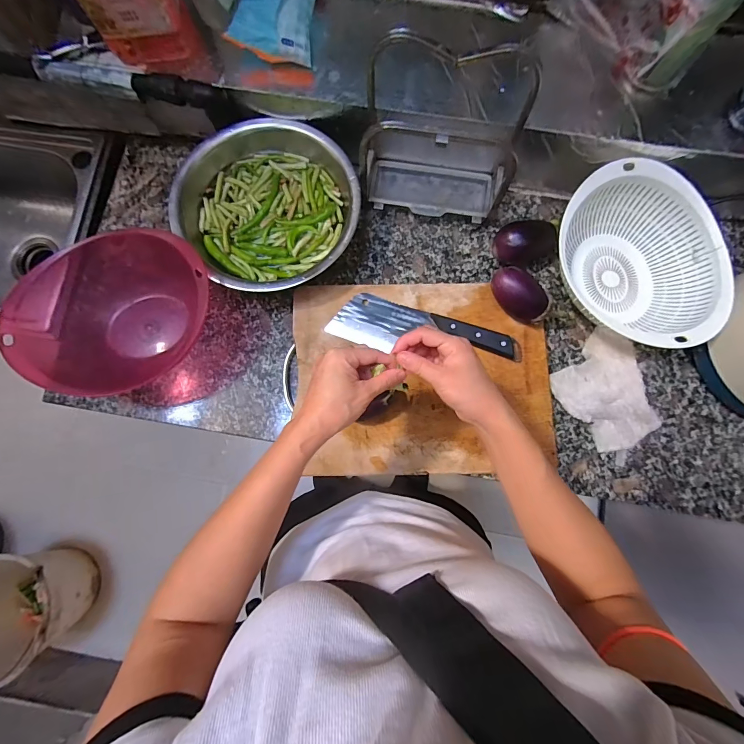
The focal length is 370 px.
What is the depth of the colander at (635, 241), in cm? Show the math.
Endpoints: (646, 158), (646, 345)
True span ≈ 28.6 cm
Apparent span = 345 − 158 = 187 px
Depth = focal length × true span / apparent span = 370 × 28.6 / 187 = 56.6 cm
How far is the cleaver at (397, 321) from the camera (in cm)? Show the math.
Endpoints: (340, 308), (518, 361)
True span ≈ 28.9 cm
Apparent span = √((518 − 340)² + (361 − 308)²) = 186 px
Depth = focal length × true span / apparent span = 370 × 28.9 / 186 = 57.5 cm
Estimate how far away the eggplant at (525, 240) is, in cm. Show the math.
Endpoints: (492, 243), (557, 243)
True span ≈ 10.4 cm
Apparent span = 557 − 492 = 65 px
Depth = focal length × true span / apparent span = 370 × 10.4 / 65 = 59.2 cm
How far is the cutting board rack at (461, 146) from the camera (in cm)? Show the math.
Endpoints: (503, 44), (478, 224)
True span ≈ 26.4 cm
Apparent span = √((503 − 478)² + (224 − 44)²) = 182 px
Depth = focal length × true span / apparent span = 370 × 26.4 / 182 = 53.7 cm
